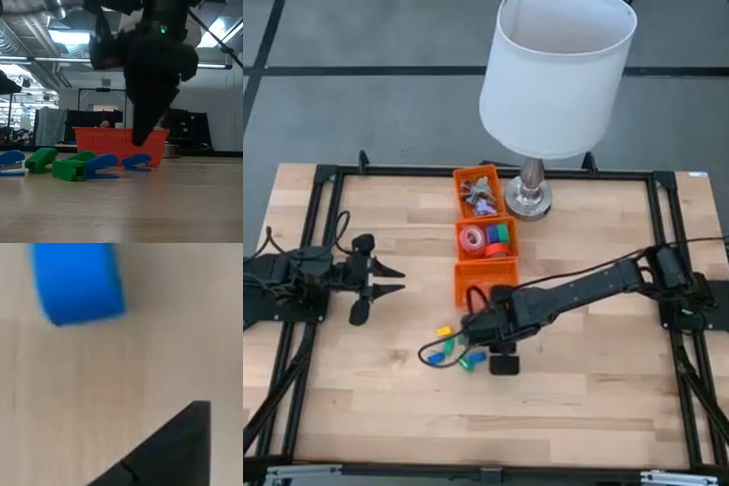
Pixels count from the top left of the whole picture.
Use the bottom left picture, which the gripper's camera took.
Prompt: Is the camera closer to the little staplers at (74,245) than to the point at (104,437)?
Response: Yes

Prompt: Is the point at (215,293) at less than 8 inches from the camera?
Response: Yes

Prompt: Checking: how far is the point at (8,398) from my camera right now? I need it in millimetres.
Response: Around 151 millimetres

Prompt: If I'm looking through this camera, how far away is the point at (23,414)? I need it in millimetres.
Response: Around 151 millimetres

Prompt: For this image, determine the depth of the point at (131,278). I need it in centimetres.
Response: Around 14.0 centimetres

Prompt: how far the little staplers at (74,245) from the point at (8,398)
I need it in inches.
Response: Around 2.1 inches

